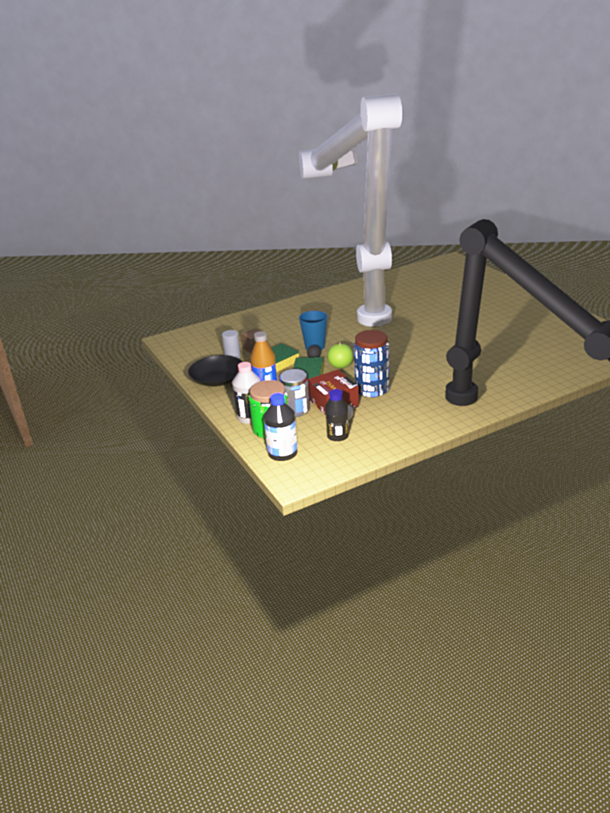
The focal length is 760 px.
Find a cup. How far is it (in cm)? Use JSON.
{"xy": [314, 328], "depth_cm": 209.1}
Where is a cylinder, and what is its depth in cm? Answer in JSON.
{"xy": [231, 343], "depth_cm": 209.4}
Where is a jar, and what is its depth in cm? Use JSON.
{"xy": [372, 363], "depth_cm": 185.4}
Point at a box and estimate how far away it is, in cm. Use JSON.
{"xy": [330, 383], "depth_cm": 186.2}
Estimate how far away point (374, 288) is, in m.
2.20
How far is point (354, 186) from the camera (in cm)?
503.6
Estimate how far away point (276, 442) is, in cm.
168.0
